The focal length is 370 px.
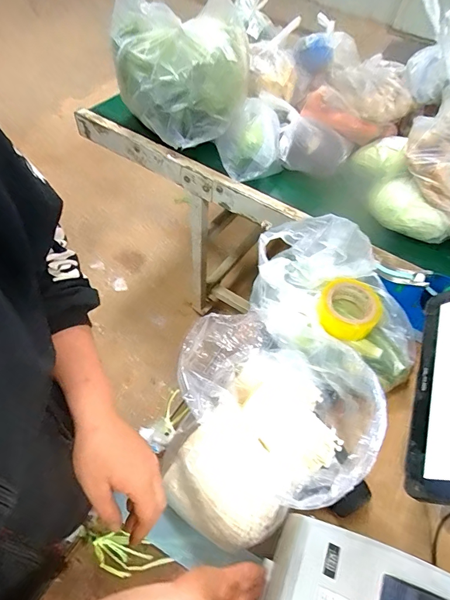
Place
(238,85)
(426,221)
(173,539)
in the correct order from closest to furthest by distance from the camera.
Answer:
(173,539), (426,221), (238,85)

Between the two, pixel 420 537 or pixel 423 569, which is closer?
pixel 423 569

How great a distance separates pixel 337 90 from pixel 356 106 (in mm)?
88

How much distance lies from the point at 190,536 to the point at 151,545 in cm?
5.7

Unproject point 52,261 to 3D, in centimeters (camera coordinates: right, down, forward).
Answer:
(-19.5, -4.4, 41.4)

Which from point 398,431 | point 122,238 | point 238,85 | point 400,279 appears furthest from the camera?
point 122,238

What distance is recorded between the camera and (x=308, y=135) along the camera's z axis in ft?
3.109

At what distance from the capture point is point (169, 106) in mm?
906

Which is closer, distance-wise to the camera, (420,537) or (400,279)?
(420,537)

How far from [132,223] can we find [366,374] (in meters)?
1.725

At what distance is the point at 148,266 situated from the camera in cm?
176.8

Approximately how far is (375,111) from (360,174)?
5.89 inches

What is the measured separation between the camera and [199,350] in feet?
1.766

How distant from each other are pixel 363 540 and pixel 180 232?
1572mm

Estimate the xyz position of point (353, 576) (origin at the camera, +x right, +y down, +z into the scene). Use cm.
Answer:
(13.8, 29.7, 39.4)

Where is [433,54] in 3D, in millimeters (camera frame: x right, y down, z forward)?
(465, -548, 819)

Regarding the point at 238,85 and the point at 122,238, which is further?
the point at 122,238

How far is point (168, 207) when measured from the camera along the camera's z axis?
195.8 centimetres

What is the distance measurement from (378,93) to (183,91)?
48.5cm

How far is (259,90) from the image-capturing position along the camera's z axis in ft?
3.357

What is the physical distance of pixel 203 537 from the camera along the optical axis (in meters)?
0.532

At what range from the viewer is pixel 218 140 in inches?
38.60

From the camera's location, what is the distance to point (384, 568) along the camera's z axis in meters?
0.400
